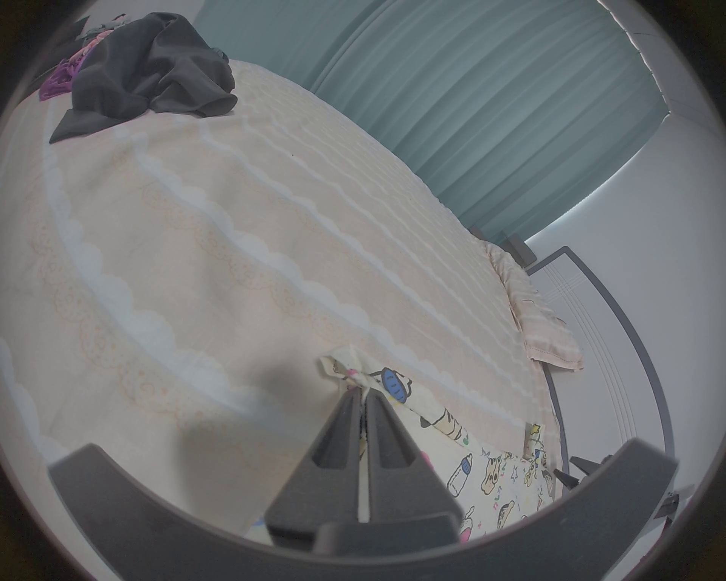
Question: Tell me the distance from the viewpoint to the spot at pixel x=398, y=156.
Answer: The spot at pixel x=398, y=156 sits 103.7 cm from the camera.

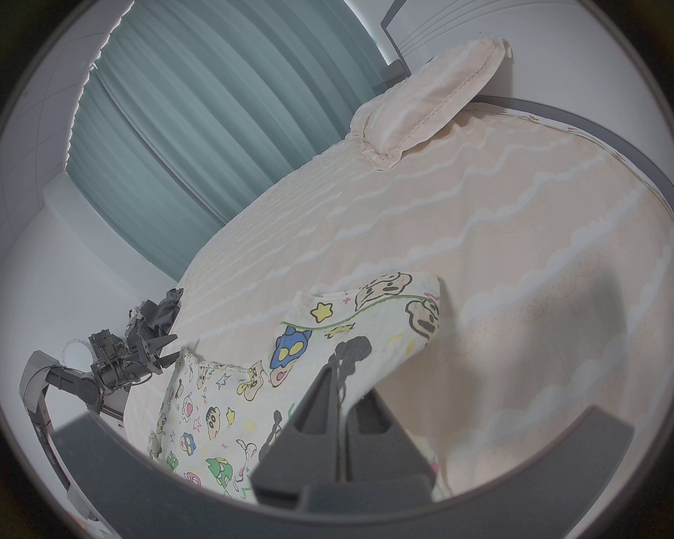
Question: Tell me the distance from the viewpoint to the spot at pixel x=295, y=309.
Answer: The spot at pixel x=295, y=309 sits 18.0 cm from the camera.

